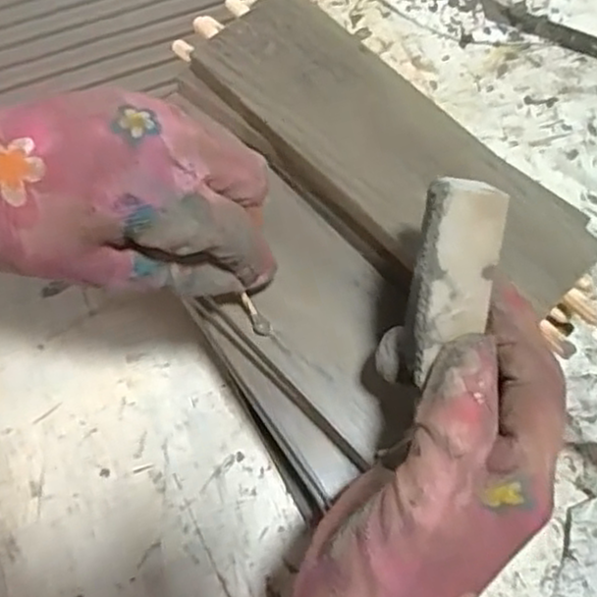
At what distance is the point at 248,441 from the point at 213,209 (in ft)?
0.659

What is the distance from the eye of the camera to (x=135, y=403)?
0.440 meters

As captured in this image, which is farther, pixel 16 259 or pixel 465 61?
pixel 465 61

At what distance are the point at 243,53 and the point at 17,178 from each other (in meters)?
0.136

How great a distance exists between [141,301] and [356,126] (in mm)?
202

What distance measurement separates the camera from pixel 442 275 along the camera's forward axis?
0.229 metres

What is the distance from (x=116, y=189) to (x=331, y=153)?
11.0 cm

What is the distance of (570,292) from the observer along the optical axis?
309 mm

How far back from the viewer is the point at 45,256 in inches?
10.46

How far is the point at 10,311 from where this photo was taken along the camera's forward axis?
1.514ft

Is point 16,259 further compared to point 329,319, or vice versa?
point 329,319

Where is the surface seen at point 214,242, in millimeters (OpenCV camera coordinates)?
(-31, -21, 271)

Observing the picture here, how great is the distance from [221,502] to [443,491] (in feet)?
0.765

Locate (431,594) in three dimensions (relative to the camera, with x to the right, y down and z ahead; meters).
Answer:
(0.041, 0.090, 0.222)

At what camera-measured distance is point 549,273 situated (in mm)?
305

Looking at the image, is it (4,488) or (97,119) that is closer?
(97,119)

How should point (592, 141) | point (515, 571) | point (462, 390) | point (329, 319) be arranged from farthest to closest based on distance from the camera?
point (592, 141) > point (515, 571) > point (329, 319) > point (462, 390)

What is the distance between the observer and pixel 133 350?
45.3cm

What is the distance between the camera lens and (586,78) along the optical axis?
0.524 m

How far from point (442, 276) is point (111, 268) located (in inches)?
4.96

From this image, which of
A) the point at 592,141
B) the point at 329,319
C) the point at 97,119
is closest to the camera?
the point at 97,119

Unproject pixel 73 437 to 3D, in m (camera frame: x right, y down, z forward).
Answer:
(-0.130, 0.080, 0.434)

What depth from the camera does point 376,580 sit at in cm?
22.0
